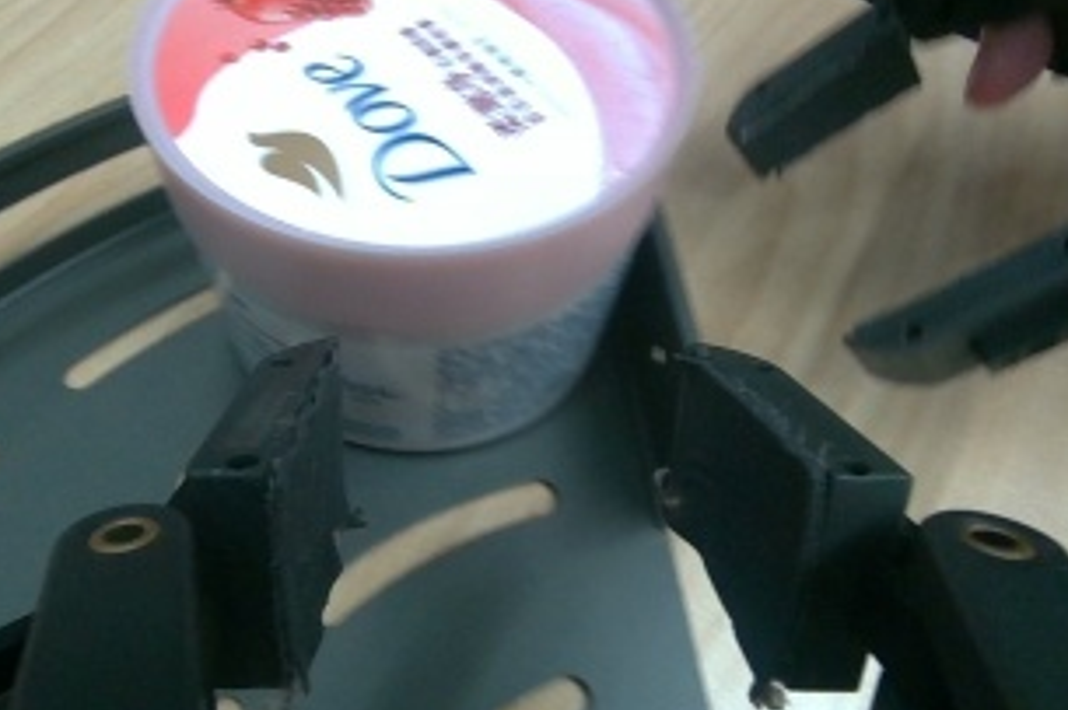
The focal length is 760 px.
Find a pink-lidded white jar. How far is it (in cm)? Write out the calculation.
Position in the image: (411, 113)
Edge pixels: (173, 204), (653, 204)
Size in pixels = 653 − 173 = 480 px
True size ≈ 7.8 cm
Distance = focal length × true size ÷ size in pixels = 760 × 7.8 ÷ 480 = 12.3 cm
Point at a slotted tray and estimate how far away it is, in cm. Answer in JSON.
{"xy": [541, 606], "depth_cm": 15.4}
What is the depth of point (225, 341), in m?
0.183
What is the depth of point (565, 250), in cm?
11.8
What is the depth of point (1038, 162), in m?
0.223
